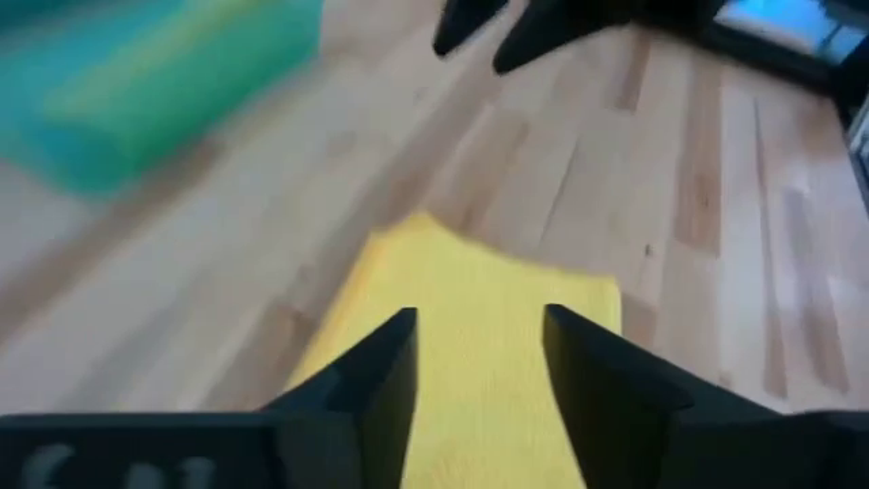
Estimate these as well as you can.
To land the fingertips on the yellow cloth at 486,442, translate the gripper 1.4 cm right, 11.3 cm down and 7.9 cm forward.
